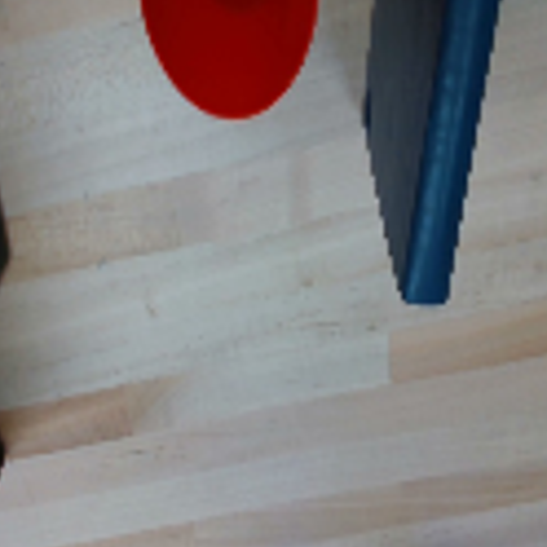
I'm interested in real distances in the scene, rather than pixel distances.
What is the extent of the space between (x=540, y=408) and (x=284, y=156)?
0.229 metres

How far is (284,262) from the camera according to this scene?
33.9cm

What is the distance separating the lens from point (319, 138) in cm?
31.0

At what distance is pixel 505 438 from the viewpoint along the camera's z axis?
395 mm

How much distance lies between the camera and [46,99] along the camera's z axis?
29.7 cm

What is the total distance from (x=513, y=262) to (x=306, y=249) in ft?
0.430

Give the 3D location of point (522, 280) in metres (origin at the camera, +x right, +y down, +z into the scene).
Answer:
(0.159, 0.003, 0.350)

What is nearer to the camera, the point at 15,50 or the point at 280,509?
the point at 15,50

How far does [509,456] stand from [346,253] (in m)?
0.179

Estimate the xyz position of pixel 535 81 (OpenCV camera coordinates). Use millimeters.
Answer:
(145, -80, 304)

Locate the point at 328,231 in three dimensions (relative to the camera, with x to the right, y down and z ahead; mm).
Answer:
(34, -19, 332)

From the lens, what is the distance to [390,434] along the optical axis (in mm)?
392

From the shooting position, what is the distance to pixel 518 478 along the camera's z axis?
40.9cm

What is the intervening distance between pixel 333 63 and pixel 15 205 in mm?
191

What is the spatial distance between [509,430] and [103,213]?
29.8 cm

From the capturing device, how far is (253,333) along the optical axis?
0.358 meters

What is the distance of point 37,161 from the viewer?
1.016 ft

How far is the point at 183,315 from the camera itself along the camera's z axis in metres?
0.351

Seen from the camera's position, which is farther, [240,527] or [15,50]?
[240,527]

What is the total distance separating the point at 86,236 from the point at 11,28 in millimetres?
92
